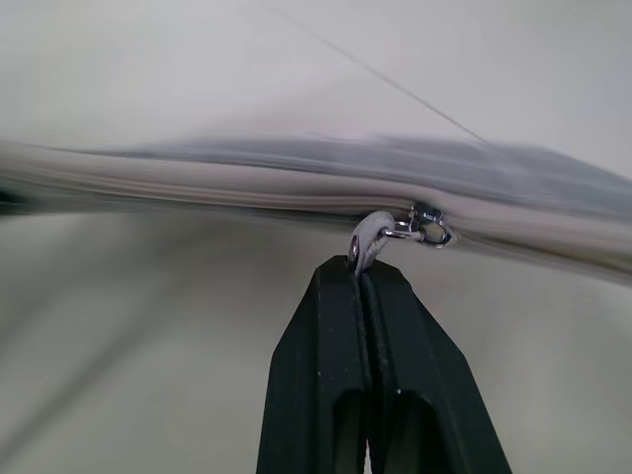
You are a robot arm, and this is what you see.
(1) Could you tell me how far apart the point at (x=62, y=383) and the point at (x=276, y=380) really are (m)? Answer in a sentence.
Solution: The estimated distance from the point at (x=276, y=380) to the point at (x=62, y=383) is 0.108 metres.
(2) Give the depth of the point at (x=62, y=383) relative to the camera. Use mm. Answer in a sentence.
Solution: The estimated depth of the point at (x=62, y=383) from the camera is 129 millimetres.
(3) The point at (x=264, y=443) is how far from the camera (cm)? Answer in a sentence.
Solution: From the viewpoint of this photo, the point at (x=264, y=443) is 5.6 centimetres away.
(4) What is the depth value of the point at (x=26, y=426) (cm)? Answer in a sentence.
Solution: Measured from the camera, the point at (x=26, y=426) is 12.7 centimetres away.
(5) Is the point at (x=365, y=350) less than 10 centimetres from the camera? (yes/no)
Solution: yes
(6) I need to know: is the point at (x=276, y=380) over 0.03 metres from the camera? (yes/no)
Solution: yes
